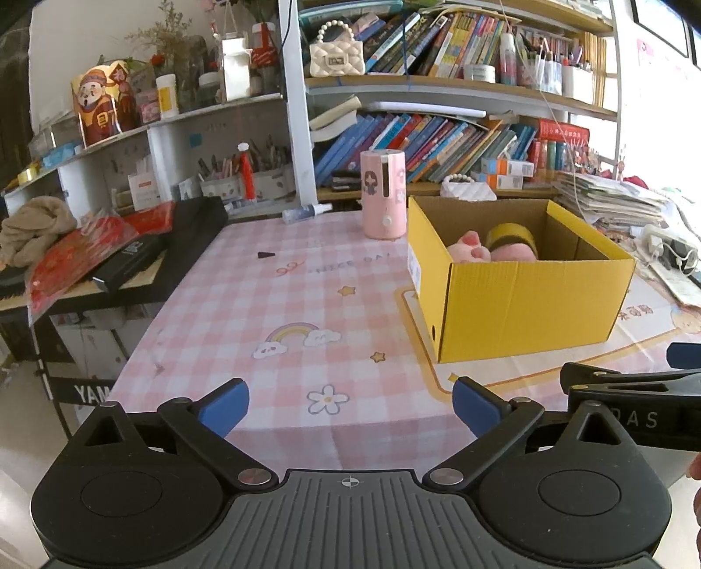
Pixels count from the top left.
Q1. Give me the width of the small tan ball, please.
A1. Not in view.

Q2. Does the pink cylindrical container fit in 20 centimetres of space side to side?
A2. Yes.

